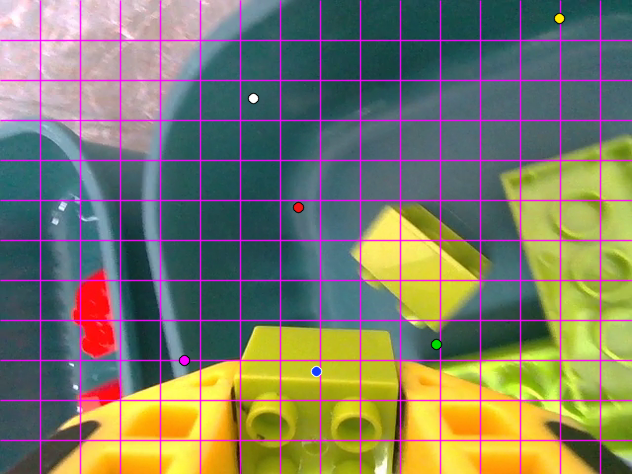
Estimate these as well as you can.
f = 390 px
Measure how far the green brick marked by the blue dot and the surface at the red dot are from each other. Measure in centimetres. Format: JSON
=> {"answer_cm": 9}
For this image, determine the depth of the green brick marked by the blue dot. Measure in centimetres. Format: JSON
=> {"answer_cm": 8}
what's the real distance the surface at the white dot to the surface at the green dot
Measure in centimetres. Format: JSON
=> {"answer_cm": 10}
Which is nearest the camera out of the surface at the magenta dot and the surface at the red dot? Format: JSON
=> {"answer": "surface at the magenta dot"}
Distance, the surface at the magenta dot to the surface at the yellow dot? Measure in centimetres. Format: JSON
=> {"answer_cm": 14}
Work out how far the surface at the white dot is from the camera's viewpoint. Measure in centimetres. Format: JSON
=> {"answer_cm": 11}
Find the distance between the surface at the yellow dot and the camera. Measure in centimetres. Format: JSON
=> {"answer_cm": 10}
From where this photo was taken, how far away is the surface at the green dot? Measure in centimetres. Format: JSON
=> {"answer_cm": 14}
